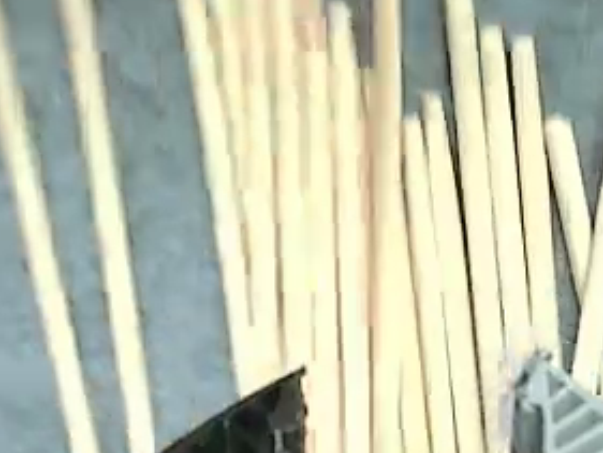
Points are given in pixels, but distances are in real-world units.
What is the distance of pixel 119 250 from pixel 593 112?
0.101m

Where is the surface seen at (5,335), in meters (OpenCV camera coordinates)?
(-0.064, 0.024, 0.214)

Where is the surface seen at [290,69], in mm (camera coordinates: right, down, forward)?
(-2, -31, 191)

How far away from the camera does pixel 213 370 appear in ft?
0.689

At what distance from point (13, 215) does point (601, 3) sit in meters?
0.128

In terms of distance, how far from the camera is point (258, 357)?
0.671 ft

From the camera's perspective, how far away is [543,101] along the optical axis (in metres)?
0.193

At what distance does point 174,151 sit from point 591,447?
118 mm

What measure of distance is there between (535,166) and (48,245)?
0.102 meters

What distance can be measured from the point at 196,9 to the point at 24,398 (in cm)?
9.2

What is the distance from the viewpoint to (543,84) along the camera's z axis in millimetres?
193

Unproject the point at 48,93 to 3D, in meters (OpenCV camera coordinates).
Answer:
(-0.052, -0.027, 0.204)

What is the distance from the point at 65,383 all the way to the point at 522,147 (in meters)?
0.109

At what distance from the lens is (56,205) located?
8.20 inches

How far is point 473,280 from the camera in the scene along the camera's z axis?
19.6 cm

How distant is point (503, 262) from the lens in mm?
195

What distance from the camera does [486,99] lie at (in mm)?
190

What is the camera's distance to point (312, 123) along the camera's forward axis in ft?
0.632
